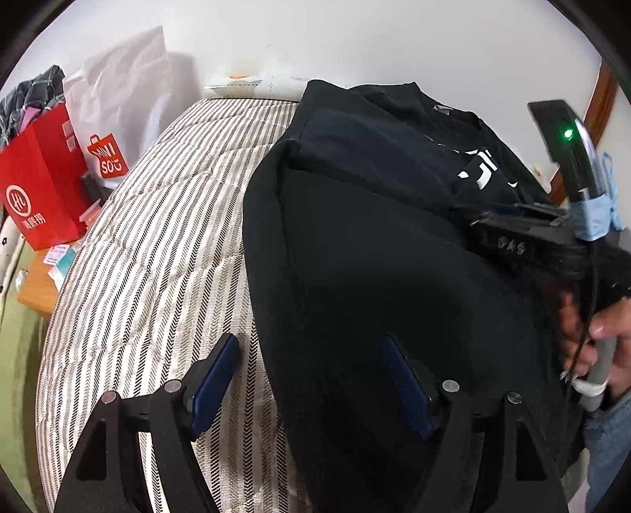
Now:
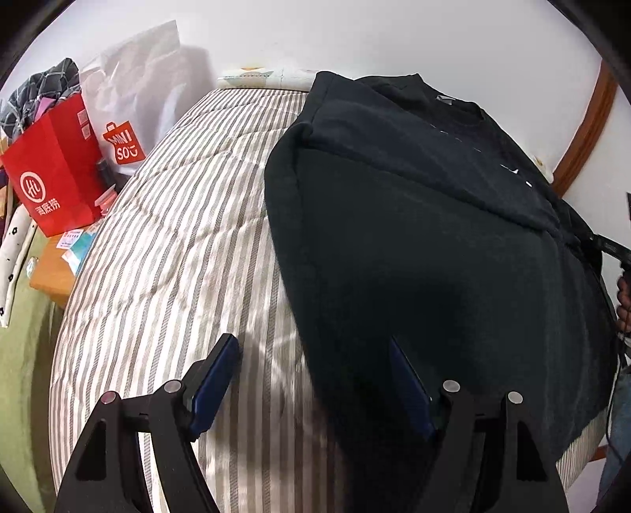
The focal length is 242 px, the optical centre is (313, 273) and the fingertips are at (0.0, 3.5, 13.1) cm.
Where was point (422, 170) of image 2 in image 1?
[417, 190]
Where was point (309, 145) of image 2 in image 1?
[296, 165]
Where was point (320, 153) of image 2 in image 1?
[308, 174]
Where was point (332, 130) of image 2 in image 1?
[321, 146]
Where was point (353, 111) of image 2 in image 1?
[344, 123]
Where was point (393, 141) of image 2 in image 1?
[386, 157]
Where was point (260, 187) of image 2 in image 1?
[239, 215]
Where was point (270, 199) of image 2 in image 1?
[250, 231]
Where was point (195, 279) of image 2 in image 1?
[174, 303]
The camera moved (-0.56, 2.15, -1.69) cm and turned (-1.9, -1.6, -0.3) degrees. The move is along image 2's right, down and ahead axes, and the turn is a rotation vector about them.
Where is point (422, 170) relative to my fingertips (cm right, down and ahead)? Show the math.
Same point in image 1: (417, 190)
Lens distortion: too large to triangulate
Depth by eye ~ 20.5 cm
Right of the camera ~ 10.7 cm
Down from the camera ~ -10.1 cm
From the fingertips = (right, down, depth) - fingertips = (10.7, -10.1, 20.5) - (0.0, 3.5, 13.1) = (10.7, -13.6, 7.4) cm
Between the fingers? no
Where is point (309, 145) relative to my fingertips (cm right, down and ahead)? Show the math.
Same point in image 1: (296, 165)
Lens distortion: too large to triangulate
Depth by eye ~ 19.9 cm
Right of the camera ~ -0.4 cm
Down from the camera ~ -11.7 cm
From the fingertips = (right, down, depth) - fingertips = (-0.4, -11.7, 19.9) - (0.0, 3.5, 13.1) = (-0.4, -15.2, 6.8) cm
Between the fingers? no
